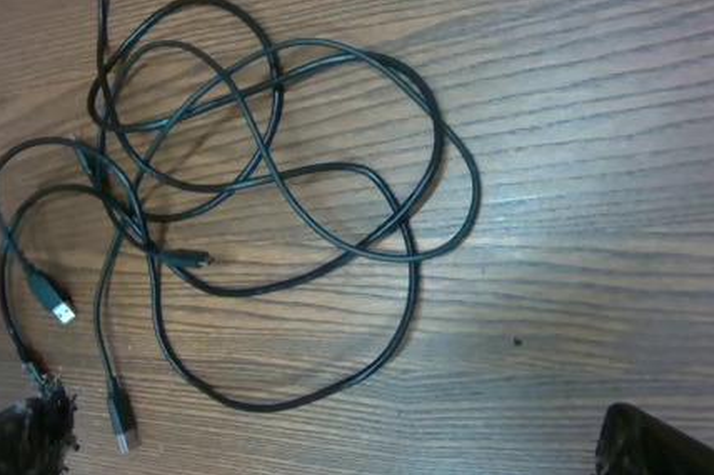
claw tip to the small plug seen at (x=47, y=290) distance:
0.347 metres
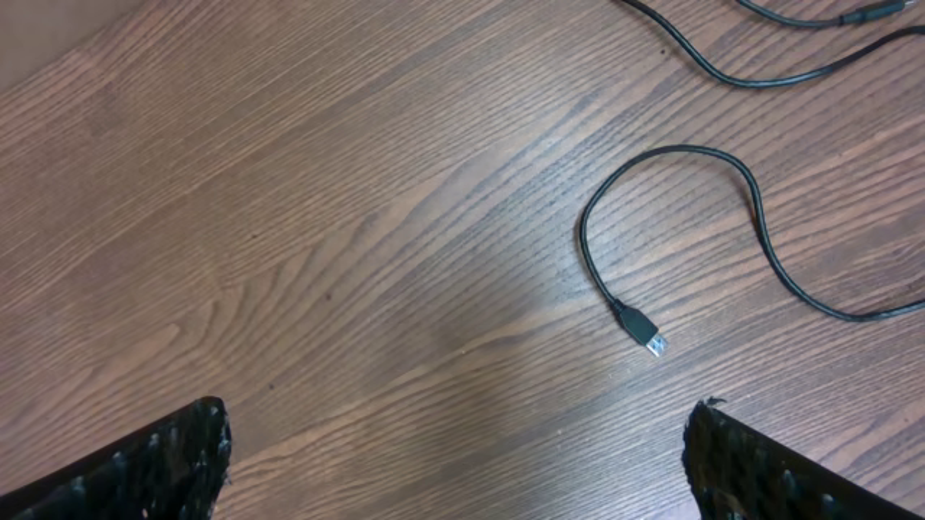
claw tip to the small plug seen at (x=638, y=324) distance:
0.260 metres
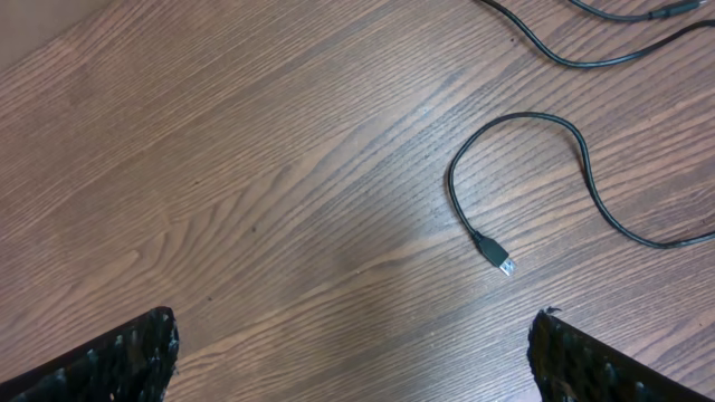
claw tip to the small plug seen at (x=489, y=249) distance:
0.259 metres
